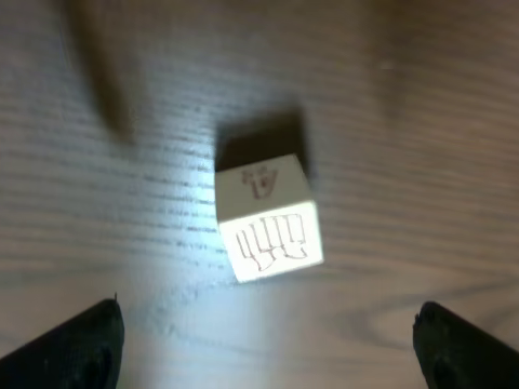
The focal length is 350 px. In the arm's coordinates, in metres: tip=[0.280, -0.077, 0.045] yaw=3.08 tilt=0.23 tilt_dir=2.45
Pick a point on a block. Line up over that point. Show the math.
Block: pixel (265, 204)
Where the gripper would land: (251, 250)
Offset right in the image: about 0.005 m
Offset up in the image: about 0.016 m
Image right, in the arm's axes = (cos(yaw), sin(yaw)) = (cos(3.08), sin(3.08)) = (-0.998, 0.062)
Image up, in the arm's axes = (-sin(yaw), cos(yaw)) = (-0.062, -0.998)
Move = offset right * image right + offset up * image up = 0.005 * (-0.998, 0.062) + 0.016 * (-0.062, -0.998) = (-0.006, -0.016) m
Goal = tip + move = (0.280, -0.077) + (-0.006, -0.016) = (0.274, -0.093) m
Distance to move = sqrt((-0.006)^2 + (-0.016)^2) = 0.017 m
Lined up to begin with (within 0.02 m)? 0.017 < 0.02, so yes
